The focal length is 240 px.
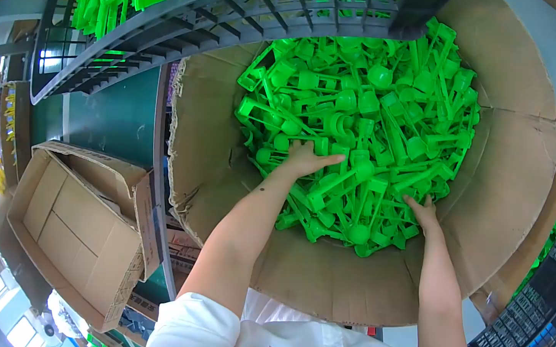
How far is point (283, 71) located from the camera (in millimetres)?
495

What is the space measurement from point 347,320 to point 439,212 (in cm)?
40.6

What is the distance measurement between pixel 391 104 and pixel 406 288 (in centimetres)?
44.0

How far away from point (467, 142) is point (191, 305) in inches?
27.64

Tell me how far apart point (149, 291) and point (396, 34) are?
0.69m

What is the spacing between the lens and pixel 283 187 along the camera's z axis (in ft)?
1.34

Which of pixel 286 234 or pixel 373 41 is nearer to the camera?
pixel 373 41

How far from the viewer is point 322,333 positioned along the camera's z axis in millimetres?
243

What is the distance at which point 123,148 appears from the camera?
38.3 centimetres

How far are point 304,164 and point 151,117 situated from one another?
0.29 metres

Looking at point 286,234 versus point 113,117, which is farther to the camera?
point 286,234

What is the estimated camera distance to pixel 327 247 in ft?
1.86

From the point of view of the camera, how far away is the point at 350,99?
1.676ft

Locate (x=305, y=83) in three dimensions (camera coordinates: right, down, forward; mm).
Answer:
(60, -212, 522)

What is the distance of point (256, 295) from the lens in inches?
20.06

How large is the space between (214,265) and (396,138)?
0.46m

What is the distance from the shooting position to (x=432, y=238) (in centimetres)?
39.7

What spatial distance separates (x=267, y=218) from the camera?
36.5cm

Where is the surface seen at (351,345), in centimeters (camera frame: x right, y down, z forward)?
(8.5, 20.3, 21.7)

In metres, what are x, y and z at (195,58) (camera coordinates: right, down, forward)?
(-0.117, -0.164, 0.292)
